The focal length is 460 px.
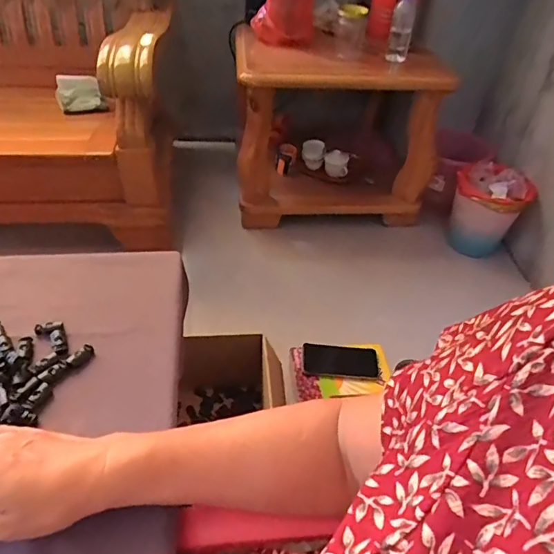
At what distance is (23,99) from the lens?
1.539 metres

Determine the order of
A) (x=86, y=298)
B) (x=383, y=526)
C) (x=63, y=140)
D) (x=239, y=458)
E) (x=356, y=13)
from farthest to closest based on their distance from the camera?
(x=356, y=13)
(x=63, y=140)
(x=86, y=298)
(x=239, y=458)
(x=383, y=526)

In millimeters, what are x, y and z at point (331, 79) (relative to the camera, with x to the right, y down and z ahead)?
(157, -572, 1339)

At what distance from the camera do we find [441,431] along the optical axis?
0.216m

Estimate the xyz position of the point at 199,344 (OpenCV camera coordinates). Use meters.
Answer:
(-0.161, 0.141, 0.967)

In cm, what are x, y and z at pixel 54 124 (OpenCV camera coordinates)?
(-68.2, -46.7, 141.4)

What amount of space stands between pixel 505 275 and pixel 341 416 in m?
1.449

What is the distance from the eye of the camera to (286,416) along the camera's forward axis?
1.261 ft

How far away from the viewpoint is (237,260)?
172.9cm

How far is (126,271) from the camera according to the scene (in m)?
0.566

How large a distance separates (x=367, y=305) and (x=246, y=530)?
4.869ft

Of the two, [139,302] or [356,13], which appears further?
[356,13]

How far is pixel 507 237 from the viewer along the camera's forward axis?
1509 mm

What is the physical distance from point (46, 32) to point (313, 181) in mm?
1047

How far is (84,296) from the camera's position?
1.755 feet

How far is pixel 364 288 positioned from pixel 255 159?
2.080 ft

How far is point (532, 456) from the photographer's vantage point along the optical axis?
0.181 metres

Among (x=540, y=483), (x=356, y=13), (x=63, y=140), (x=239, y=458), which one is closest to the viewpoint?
(x=540, y=483)

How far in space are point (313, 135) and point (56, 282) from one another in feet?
4.259

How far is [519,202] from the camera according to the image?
1406 mm

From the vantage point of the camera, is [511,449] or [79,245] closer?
[511,449]

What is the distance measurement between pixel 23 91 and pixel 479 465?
6.031 ft
